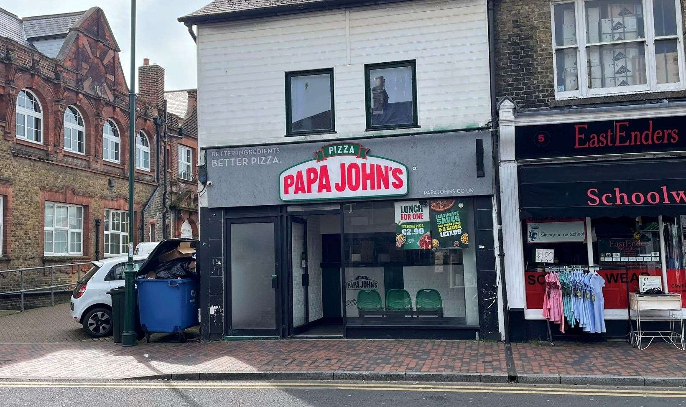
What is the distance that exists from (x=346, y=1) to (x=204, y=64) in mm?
3206

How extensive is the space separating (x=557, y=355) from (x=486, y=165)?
349 centimetres

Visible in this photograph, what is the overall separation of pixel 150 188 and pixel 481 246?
64.2 ft

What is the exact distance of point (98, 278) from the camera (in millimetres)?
13133

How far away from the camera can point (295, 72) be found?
39.0 ft

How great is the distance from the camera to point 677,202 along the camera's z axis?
9.65m

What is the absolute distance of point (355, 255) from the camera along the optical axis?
11492 mm

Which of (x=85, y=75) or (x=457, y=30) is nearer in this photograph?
(x=457, y=30)

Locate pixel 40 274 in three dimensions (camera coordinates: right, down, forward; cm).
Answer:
(-998, 235, 1953)

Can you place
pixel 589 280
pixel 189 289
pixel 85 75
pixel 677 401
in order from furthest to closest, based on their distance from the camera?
pixel 85 75 > pixel 189 289 > pixel 589 280 > pixel 677 401

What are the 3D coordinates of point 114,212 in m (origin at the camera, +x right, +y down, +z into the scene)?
(-9.36, 0.37, 24.25)

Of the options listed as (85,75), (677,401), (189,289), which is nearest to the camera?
(677,401)

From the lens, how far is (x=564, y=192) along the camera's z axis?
10.0 m

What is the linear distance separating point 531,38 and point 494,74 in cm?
97

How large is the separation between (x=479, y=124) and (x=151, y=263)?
701cm

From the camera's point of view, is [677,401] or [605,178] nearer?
[677,401]

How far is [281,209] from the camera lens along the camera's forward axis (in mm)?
11656

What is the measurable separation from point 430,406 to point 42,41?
2254cm

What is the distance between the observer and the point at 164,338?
1225cm

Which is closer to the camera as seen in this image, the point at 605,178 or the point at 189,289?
the point at 605,178

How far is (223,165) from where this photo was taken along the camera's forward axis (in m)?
11.8

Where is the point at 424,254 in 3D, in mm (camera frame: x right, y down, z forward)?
(1550, 969, 11195)

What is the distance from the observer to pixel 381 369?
8.45 meters
